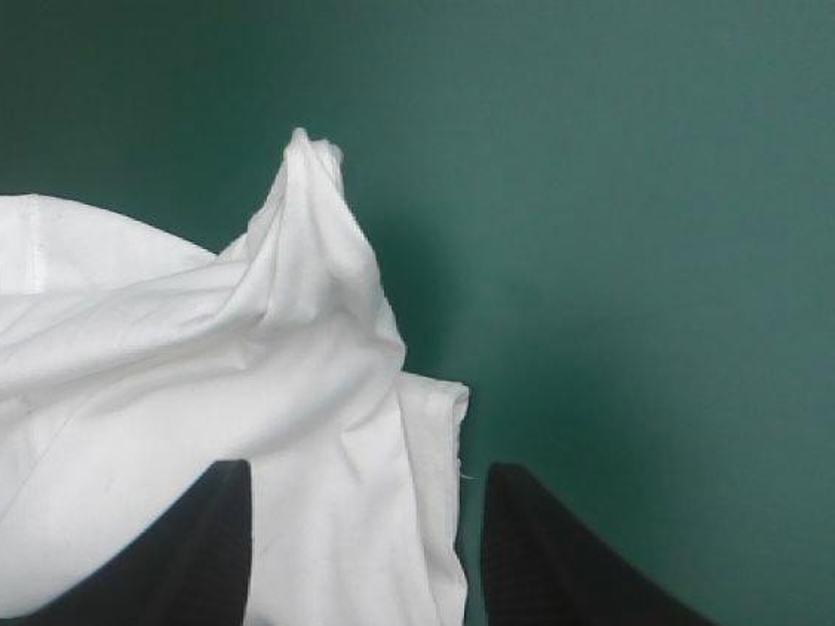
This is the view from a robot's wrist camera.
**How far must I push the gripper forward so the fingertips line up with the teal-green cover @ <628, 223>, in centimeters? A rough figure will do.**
roughly 13 cm

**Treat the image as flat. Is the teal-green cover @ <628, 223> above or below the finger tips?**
above

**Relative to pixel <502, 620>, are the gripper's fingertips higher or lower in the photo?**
higher

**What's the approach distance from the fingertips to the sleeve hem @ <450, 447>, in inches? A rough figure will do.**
roughly 4 in

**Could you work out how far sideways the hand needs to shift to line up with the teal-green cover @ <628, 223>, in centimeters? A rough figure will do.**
right 9 cm

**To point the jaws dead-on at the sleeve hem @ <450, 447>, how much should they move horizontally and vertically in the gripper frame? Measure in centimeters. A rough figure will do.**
right 3 cm and down 5 cm

